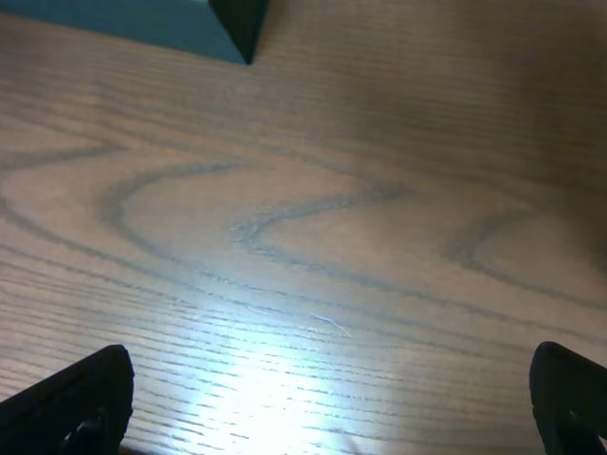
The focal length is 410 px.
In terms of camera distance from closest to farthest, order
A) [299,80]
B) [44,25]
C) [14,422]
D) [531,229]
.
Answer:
[14,422], [531,229], [299,80], [44,25]

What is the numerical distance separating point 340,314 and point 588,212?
0.168 meters

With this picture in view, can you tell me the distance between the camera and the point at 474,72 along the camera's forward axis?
0.258 meters

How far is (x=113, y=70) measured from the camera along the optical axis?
0.943 feet

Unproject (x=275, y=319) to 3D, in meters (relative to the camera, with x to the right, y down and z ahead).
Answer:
(-0.018, 0.059, 0.267)

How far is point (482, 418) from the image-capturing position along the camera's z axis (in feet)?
0.815

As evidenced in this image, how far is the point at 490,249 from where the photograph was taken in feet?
0.827

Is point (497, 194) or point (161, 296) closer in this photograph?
point (497, 194)

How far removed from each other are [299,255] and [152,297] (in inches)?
4.01

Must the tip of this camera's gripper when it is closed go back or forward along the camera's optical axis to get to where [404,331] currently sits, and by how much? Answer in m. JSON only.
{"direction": "forward", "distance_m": 0.162}

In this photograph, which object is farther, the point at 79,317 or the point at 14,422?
the point at 79,317

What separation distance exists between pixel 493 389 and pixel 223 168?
8.78 inches

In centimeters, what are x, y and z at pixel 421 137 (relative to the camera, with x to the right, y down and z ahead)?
(7.6, -5.8, 26.0)

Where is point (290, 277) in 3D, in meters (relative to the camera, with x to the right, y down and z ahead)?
(-0.008, 0.032, 0.267)

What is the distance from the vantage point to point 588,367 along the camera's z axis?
0.073 m

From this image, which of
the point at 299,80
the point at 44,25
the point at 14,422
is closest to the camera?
the point at 14,422

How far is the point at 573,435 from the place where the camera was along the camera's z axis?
0.074 metres

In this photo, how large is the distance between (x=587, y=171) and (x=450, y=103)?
0.314 ft

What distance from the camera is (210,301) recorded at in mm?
273

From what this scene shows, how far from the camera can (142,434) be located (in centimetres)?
27.5

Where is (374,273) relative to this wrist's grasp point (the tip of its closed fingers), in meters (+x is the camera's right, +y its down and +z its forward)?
(0.041, -0.005, 0.166)

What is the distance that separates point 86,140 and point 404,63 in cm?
22.0

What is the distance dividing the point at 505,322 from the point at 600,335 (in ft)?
0.190

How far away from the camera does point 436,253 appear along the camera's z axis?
256mm

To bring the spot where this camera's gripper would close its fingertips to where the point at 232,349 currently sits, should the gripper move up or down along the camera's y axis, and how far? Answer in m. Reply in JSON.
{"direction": "down", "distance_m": 0.045}

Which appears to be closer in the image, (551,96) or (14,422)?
(14,422)

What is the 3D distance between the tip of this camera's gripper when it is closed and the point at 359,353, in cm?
17.4
